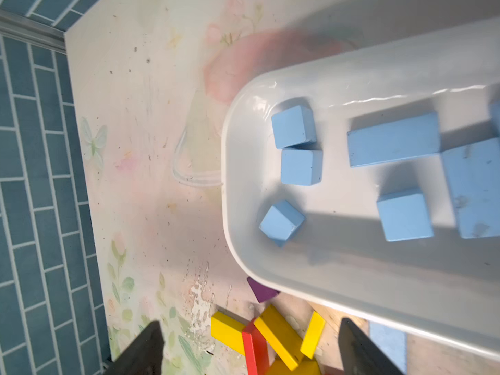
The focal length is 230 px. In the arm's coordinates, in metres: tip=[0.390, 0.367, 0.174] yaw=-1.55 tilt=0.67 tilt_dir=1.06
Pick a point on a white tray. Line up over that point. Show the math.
White tray: pixel (228, 196)
Where the gripper would land: (338, 233)
Offset right in the image ≈ -0.085 m
Offset up in the image ≈ 0.033 m
Image right, in the arm's axes = (cos(yaw), sin(yaw)) = (cos(-1.55), sin(-1.55)) = (0.021, -1.000)
Image up, in the arm's axes = (-sin(yaw), cos(yaw)) = (1.000, 0.021)
Move = offset right * image right + offset up * image up = -0.085 * (0.021, -1.000) + 0.033 * (1.000, 0.021) = (0.031, 0.086) m
New position = tip + move = (0.390, 0.367) + (0.031, 0.086) = (0.421, 0.453) m
Length of the move = sqrt(0.031^2 + 0.086^2) = 0.091 m
Lined up already (within 0.02 m)? 0.091 >= 0.02, so no
